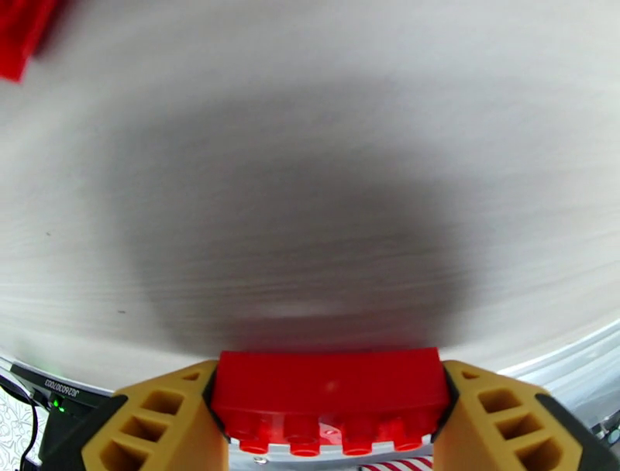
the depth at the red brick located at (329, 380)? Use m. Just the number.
0.078

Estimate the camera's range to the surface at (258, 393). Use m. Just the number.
0.075

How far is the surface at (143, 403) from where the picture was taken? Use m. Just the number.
0.061

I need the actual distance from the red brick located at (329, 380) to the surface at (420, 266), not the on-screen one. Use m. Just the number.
0.037

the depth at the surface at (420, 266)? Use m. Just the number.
0.075

